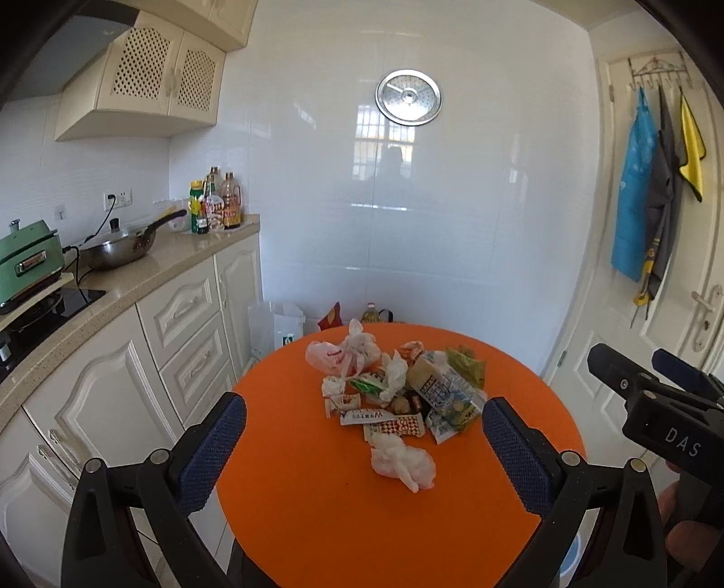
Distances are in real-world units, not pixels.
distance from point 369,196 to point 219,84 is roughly 41.6 inches
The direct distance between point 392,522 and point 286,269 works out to 51.6 inches.
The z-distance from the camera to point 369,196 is 48.9 inches.
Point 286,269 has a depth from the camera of 55.9 inches.
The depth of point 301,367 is 20.0 inches.
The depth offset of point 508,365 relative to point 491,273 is -31.2 inches.
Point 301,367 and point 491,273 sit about 46.3 inches from each other.
